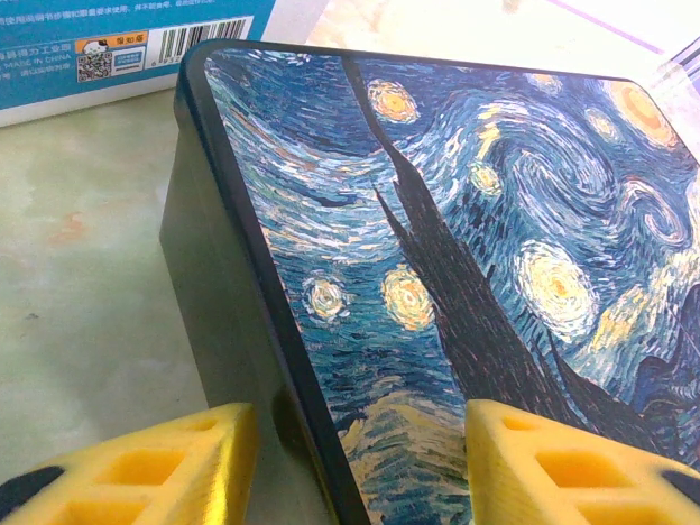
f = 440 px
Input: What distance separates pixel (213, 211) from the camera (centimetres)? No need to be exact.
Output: I'd say 10 cm.
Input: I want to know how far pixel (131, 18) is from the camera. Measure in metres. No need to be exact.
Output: Depth: 0.15 m.
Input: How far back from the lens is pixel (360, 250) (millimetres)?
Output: It's roughly 99 mm from the lens.
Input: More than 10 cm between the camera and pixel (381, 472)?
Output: no
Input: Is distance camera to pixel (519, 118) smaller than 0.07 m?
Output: no
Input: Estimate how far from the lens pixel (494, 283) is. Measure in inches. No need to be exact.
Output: That's 4 in.
